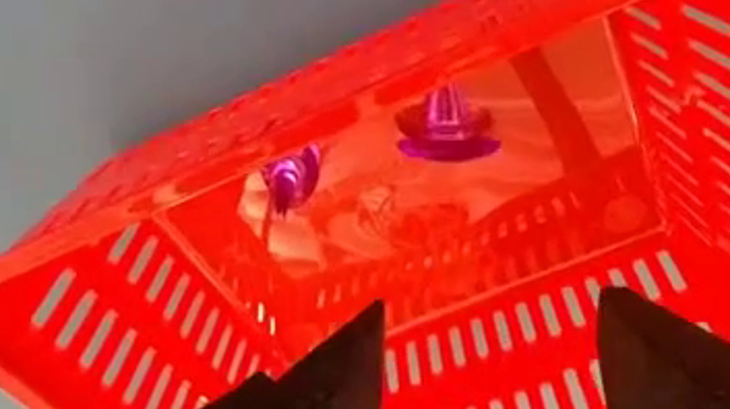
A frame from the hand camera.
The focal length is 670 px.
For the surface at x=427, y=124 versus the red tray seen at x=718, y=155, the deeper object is the surface at x=427, y=124.
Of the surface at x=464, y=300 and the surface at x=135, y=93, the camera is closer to the surface at x=135, y=93.
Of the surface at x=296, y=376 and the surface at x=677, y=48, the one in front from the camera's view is the surface at x=296, y=376.
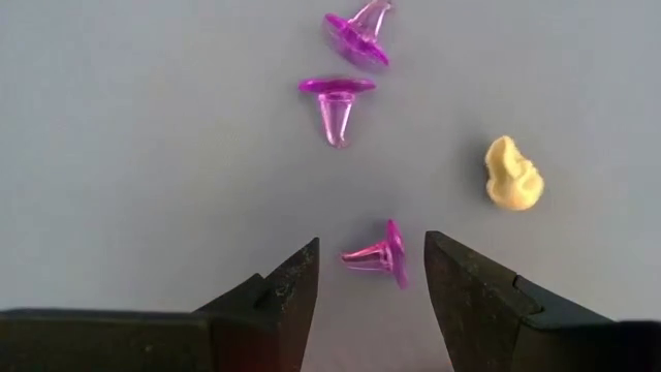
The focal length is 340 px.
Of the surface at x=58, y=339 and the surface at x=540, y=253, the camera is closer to the surface at x=58, y=339.
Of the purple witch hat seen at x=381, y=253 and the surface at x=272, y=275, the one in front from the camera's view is the surface at x=272, y=275.
